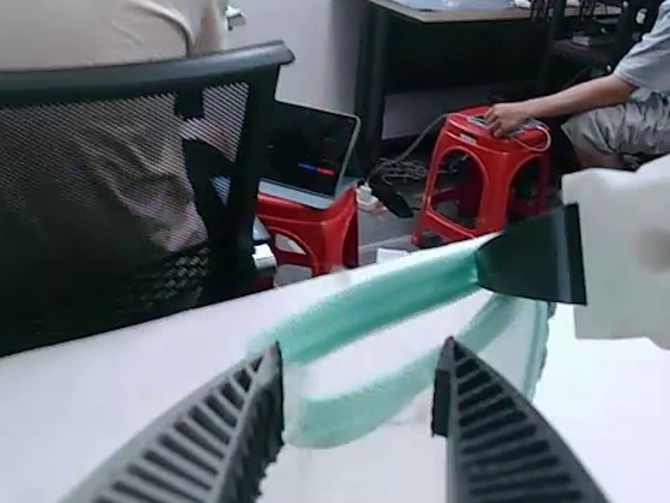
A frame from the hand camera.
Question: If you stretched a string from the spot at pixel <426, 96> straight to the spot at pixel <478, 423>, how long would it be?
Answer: about 276cm

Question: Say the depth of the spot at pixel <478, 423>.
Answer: about 10cm

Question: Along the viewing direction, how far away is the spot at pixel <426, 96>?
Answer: about 275cm

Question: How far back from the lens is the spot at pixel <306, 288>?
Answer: about 59cm

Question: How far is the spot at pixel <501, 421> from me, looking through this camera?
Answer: about 10cm

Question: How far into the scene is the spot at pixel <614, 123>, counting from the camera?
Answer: about 207cm

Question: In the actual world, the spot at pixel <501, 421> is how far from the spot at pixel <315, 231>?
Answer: about 146cm

